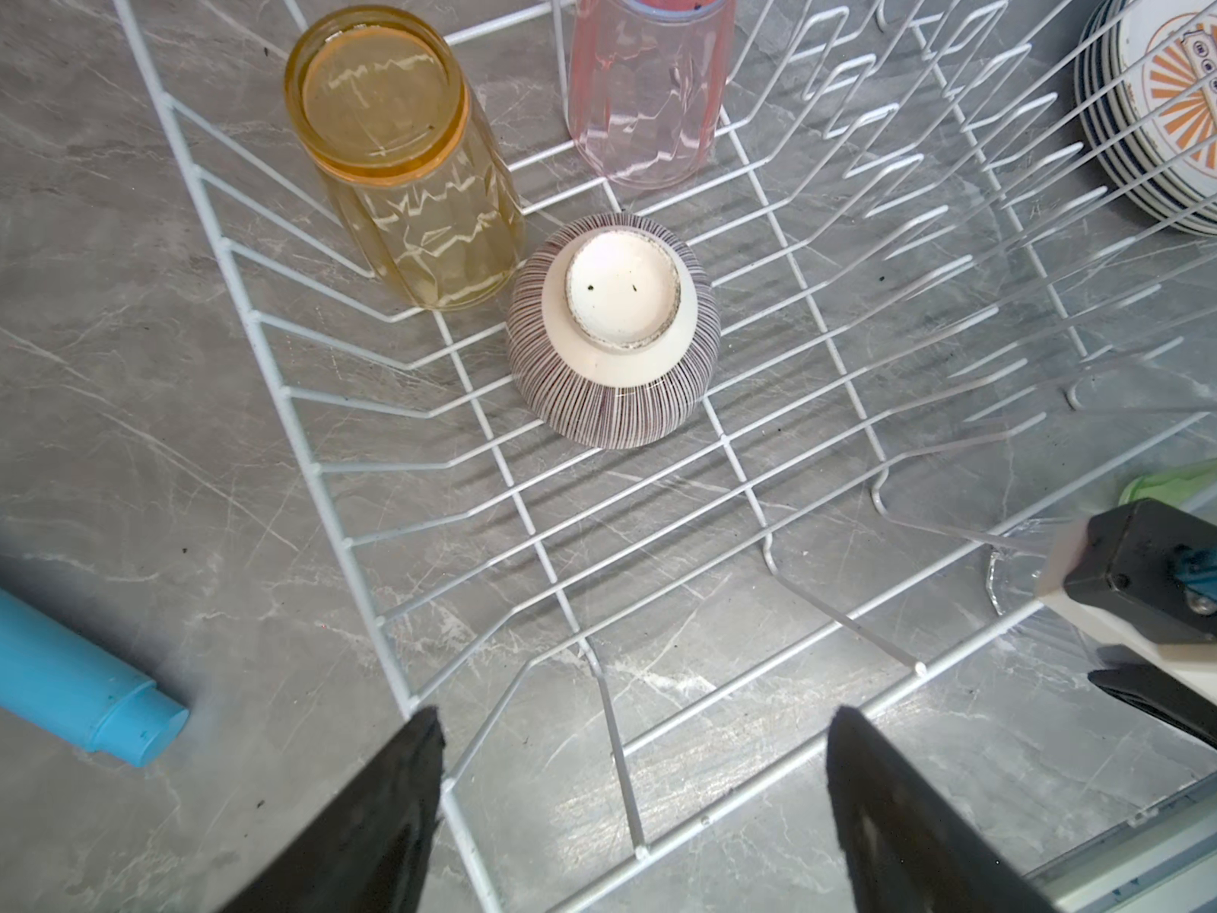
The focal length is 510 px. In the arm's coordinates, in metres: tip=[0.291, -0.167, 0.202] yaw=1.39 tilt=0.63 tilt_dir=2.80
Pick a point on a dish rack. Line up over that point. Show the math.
Dish rack: pixel (794, 443)
Going straight down, the gripper lands at: (591, 605)
Offset right in the image ≈ 0.119 m
Offset up in the image ≈ 0.086 m
Image right, in the arm's axes = (cos(yaw), sin(yaw)) = (cos(1.39), sin(1.39)) = (0.180, 0.984)
Image up, in the arm's axes = (-sin(yaw), cos(yaw)) = (-0.984, 0.180)
Move = offset right × image right + offset up × image up = 0.119 × (0.180, 0.984) + 0.086 × (-0.984, 0.180) = (-0.063, 0.133) m
New position = tip + move = (0.291, -0.167) + (-0.063, 0.133) = (0.228, -0.034) m
Length of the move = √((-0.063)² + 0.133²) = 0.147 m
Lined up before the move (within 0.02 m)? 0.147 ≥ 0.02, so no
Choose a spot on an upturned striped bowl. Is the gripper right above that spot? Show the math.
Upturned striped bowl: pixel (611, 332)
Going straight down, the gripper lands at: (591, 605)
Offset right in the image ≈ 0.003 m
Offset up in the image ≈ 0.115 m
Image right, in the arm's axes = (cos(yaw), sin(yaw)) = (cos(1.39), sin(1.39)) = (0.180, 0.984)
Image up, in the arm's axes = (-sin(yaw), cos(yaw)) = (-0.984, 0.180)
Move = offset right × image right + offset up × image up = 0.003 × (0.180, 0.984) + 0.115 × (-0.984, 0.180) = (-0.113, 0.024) m
New position = tip + move = (0.291, -0.167) + (-0.113, 0.024) = (0.178, -0.143) m
Length of the move = √((-0.113)² + 0.024²) = 0.116 m
Lined up (within 0.02 m)? 0.116 ≥ 0.02, so no
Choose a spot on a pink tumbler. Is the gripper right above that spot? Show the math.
Pink tumbler: pixel (646, 97)
Going straight down, the gripper lands at: (591, 605)
Offset right in the image ≈ 0.019 m
Offset up in the image ≈ 0.219 m
Image right, in the arm's axes = (cos(yaw), sin(yaw)) = (cos(1.39), sin(1.39)) = (0.180, 0.984)
Image up, in the arm's axes = (-sin(yaw), cos(yaw)) = (-0.984, 0.180)
Move = offset right × image right + offset up × image up = 0.019 × (0.180, 0.984) + 0.219 × (-0.984, 0.180) = (-0.212, 0.058) m
New position = tip + move = (0.291, -0.167) + (-0.212, 0.058) = (0.079, -0.109) m
Length of the move = √((-0.212)² + 0.058²) = 0.220 m
Lined up (within 0.02 m)? 0.220 ≥ 0.02, so no
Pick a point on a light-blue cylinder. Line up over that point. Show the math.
Light-blue cylinder: pixel (30, 648)
Going straight down, the gripper lands at: (591, 605)
Offset right in the image ≈ -0.246 m
Offset up in the image ≈ -0.009 m
Image right, in the arm's axes = (cos(yaw), sin(yaw)) = (cos(1.39), sin(1.39)) = (0.180, 0.984)
Image up, in the arm's axes = (-sin(yaw), cos(yaw)) = (-0.984, 0.180)
Move = offset right × image right + offset up × image up = -0.246 × (0.180, 0.984) + (-0.009) × (-0.984, 0.180) = (-0.035, -0.244) m
New position = tip + move = (0.291, -0.167) + (-0.035, -0.244) = (0.256, -0.411) m
Length of the move = √((-0.035)² + (-0.244)²) = 0.246 m
Lined up before the move (within 0.02 m)? 0.246 ≥ 0.02, so no
